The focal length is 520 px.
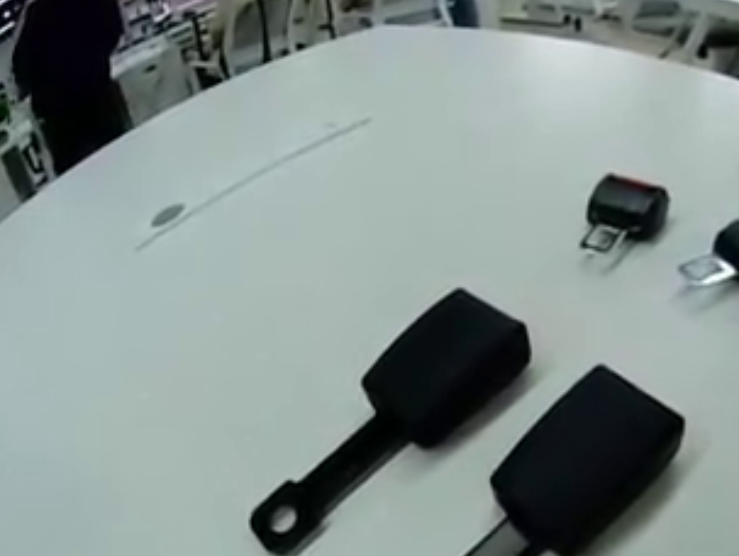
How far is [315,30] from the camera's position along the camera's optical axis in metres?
3.078

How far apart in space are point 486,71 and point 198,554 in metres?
0.651

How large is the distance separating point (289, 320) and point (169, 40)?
120.65 inches

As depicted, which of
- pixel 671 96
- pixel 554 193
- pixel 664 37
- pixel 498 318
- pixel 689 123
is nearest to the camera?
pixel 498 318

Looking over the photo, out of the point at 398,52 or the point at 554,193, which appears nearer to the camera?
the point at 554,193

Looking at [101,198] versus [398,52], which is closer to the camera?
[101,198]

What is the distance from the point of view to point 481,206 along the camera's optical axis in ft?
1.253

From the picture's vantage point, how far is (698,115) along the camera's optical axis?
1.526 feet

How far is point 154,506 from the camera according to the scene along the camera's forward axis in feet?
0.804

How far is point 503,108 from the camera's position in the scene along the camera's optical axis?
0.536 meters

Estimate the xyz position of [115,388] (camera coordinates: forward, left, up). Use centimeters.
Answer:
(32.6, 18.2, -6.7)

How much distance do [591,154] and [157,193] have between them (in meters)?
0.470

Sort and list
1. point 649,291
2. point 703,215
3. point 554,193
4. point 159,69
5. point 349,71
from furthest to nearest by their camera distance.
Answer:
point 159,69, point 349,71, point 554,193, point 703,215, point 649,291

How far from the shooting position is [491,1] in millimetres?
3568

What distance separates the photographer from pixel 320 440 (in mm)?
251

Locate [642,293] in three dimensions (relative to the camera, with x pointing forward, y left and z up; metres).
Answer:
(0.274, -0.159, -0.006)

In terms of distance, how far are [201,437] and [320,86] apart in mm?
601

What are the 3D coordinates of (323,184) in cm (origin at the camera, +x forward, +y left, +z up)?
(47.1, 4.5, 8.6)

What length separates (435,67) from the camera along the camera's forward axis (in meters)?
0.716

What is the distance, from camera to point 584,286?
29.0 centimetres

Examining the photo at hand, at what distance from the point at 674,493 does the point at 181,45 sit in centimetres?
317.4

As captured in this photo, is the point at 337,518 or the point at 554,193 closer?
the point at 337,518

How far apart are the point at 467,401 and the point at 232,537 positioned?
0.431 feet
